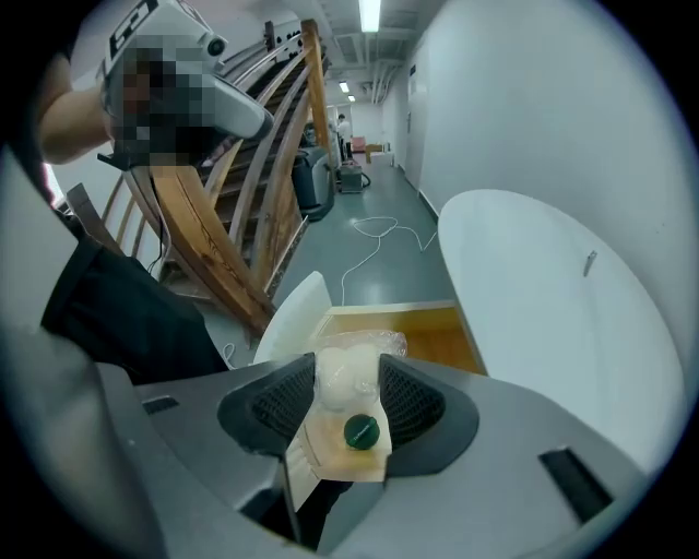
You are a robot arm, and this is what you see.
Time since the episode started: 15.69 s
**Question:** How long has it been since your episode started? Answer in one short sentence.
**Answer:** It has been 15.69 s since the episode started.

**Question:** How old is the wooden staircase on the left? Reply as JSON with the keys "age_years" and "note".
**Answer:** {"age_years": null, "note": "The staircase's age can't be told from the photo."}

**Question:** Along the viewing direction, how far away is the point at (x=315, y=227)? Use centimeters. Answer in JSON.
**Answer:** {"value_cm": 168}

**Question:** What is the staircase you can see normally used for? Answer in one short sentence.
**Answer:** It is used for walking up and down between floors.

**Question:** depth of the spot at (x=410, y=326)
Use centimeters. Answer in JSON.
**Answer:** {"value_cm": 29}

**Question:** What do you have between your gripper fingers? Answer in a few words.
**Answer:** A clear plastic-wrapped item with a dark green cap

